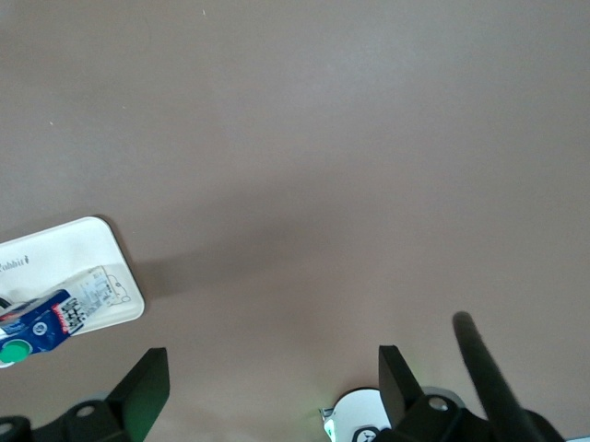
Which is farther away in this picture, the milk @ (41, 322) or the tray @ (84, 243)? Answer in a sentence.
Answer: Depth comparison of the milk @ (41, 322) and the tray @ (84, 243): the farther is the tray.
Please give distance of the milk @ (41, 322) from the tray @ (84, 243). Give it in meters. Round it. Answer in a sentence.
Answer: The actual distance between the milk @ (41, 322) and the tray @ (84, 243) is close to 0.19 meters.
How do the surface at (279, 113) and the surface at (266, 330) compare, which is closer to the camera? Answer in a sentence.
Answer: Between the surface at (266, 330) and the surface at (279, 113), the nearer to the camera turns out to be the surface at (279, 113).
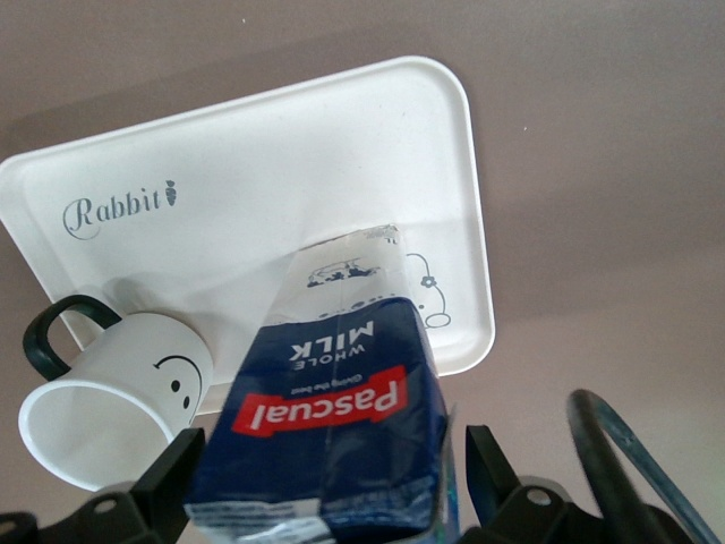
Which is farther away in this picture, the milk @ (340, 408) or the surface at (570, 235)? Answer in a sentence.
Answer: Depth comparison of the milk @ (340, 408) and the surface at (570, 235): the farther is the surface at (570, 235).
Please give distance of the surface at (679, 168) from the milk @ (340, 408). Give it in meters. Round it. Answer in a sentence.
Answer: The actual distance between the surface at (679, 168) and the milk @ (340, 408) is close to 0.26 meters.
How do the surface at (636, 285) and the surface at (585, 408) compare, which is closer to the camera? Answer in a sentence.
Answer: Between the surface at (585, 408) and the surface at (636, 285), the nearer to the camera turns out to be the surface at (585, 408).
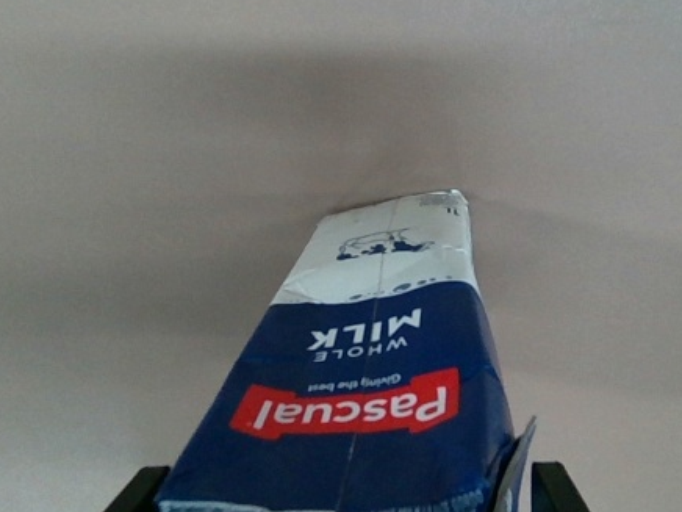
Which is farther away in this picture, the carton @ (358, 407) or the surface at (41, 504)? Answer in a sentence.
Answer: Depth comparison of the carton @ (358, 407) and the surface at (41, 504): the farther is the surface at (41, 504).
Please give distance of the carton @ (358, 407) from the surface at (617, 199). Give it in meters. Round it. Answer in a sentence.
Answer: The actual distance between the carton @ (358, 407) and the surface at (617, 199) is close to 0.19 meters.
How do the surface at (185, 490) and the surface at (617, 199) compare, which is closer to the camera? Answer in a sentence.
Answer: Between the surface at (617, 199) and the surface at (185, 490), the nearer to the camera turns out to be the surface at (185, 490).
